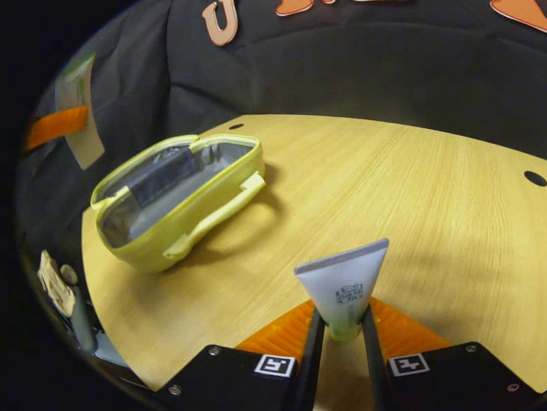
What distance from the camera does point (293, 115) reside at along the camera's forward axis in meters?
0.649

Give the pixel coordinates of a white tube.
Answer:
(344, 286)

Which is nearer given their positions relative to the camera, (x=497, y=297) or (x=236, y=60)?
(x=497, y=297)

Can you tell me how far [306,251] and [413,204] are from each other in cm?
15.2

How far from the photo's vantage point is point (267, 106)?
691 millimetres

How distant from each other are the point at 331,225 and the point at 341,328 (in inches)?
6.15

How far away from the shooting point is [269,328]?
106mm

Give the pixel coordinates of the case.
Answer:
[176,203]

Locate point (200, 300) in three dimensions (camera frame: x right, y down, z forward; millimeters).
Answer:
(-92, 119, 222)

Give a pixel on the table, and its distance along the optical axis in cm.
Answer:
(433,227), 20.1 cm

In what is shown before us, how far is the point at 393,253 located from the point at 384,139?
308mm

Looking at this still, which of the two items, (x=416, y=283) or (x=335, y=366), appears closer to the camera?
(x=335, y=366)

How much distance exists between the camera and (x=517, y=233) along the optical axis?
139 millimetres

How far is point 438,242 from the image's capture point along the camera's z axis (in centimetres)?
18.5

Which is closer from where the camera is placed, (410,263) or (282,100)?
(410,263)

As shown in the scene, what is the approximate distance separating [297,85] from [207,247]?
1.775 ft

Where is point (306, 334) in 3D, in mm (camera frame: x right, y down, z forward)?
(12, 75, 95)

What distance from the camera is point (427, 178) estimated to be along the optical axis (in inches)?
10.49

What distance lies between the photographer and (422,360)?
0.049m

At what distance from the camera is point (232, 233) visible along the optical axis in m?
0.294
